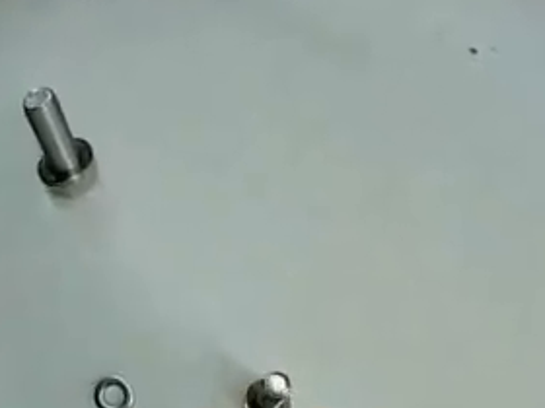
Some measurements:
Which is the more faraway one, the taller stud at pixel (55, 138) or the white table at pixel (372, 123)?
The white table
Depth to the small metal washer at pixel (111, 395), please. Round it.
16 cm
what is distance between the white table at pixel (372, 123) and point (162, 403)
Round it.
22 cm
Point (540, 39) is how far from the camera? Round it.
42 cm
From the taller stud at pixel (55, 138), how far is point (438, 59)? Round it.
32 cm
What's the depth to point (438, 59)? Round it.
34 cm
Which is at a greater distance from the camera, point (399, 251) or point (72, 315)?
Point (399, 251)
